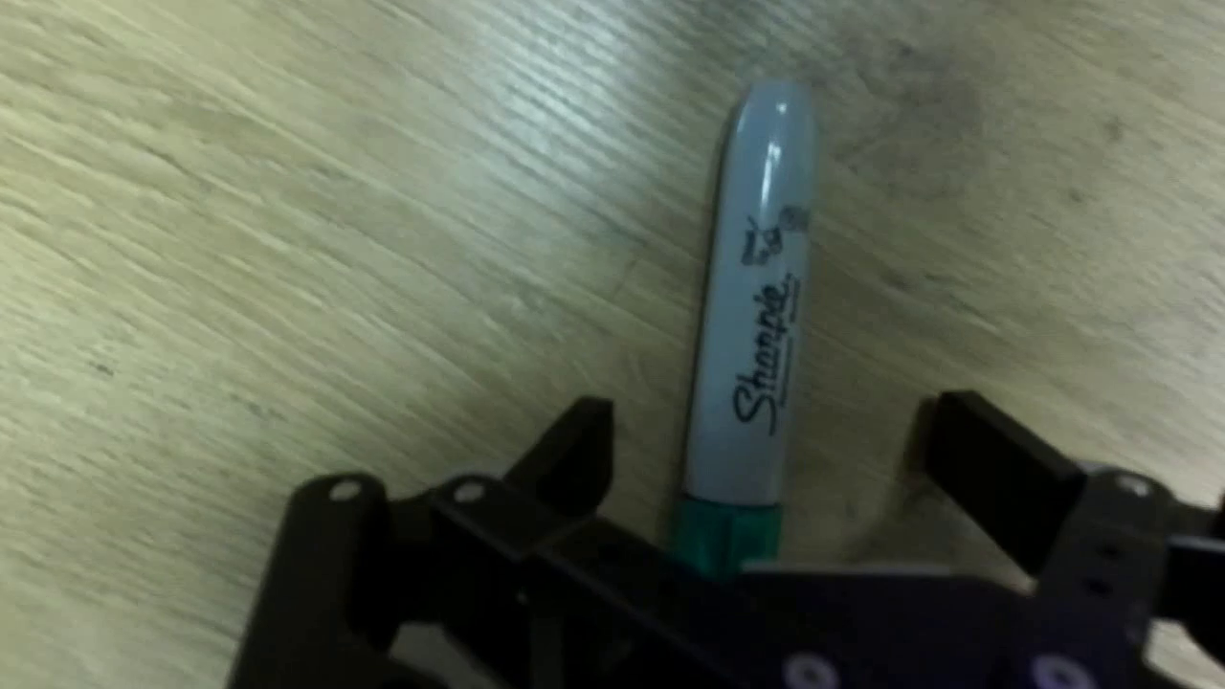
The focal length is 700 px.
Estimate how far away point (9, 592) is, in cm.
14.7
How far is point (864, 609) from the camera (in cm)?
9.1
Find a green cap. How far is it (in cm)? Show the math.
Location: (729, 527)
Edge pixels: (669, 534), (778, 545)
Apparent size = sqrt((778 - 669)**2 + (545 - 534)**2) = 110 px
Real size ~ 2.3 cm
Depth = focal length * real size / apparent size = 700 * 2.3 / 110 = 14.6 cm
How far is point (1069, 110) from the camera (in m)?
0.162
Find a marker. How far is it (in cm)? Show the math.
Location: (753, 322)
Edge pixels: (701, 322), (797, 336)
Apparent size = sqrt((797 - 701)**2 + (336 - 322)**2) = 97 px
Real size ~ 2.0 cm
Depth = focal length * real size / apparent size = 700 * 2.0 / 97 = 14.4 cm
